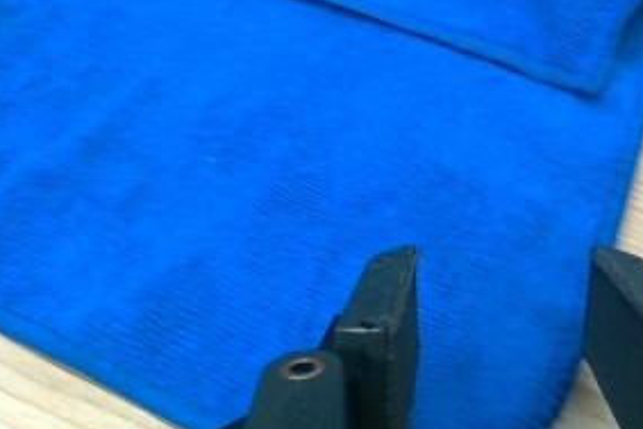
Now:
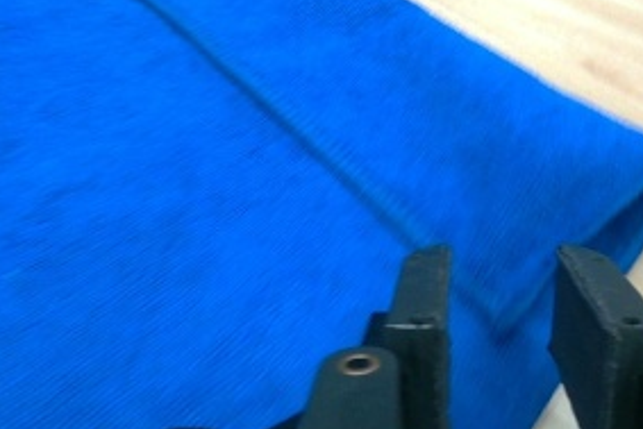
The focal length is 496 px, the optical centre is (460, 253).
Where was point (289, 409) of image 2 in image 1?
out of view
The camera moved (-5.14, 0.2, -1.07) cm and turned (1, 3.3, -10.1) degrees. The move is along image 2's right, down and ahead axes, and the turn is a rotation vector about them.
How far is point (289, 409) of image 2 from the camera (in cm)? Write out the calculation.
Same point in image 1: out of view, so can't triangulate
Depth by eye ≈ 10.0 cm
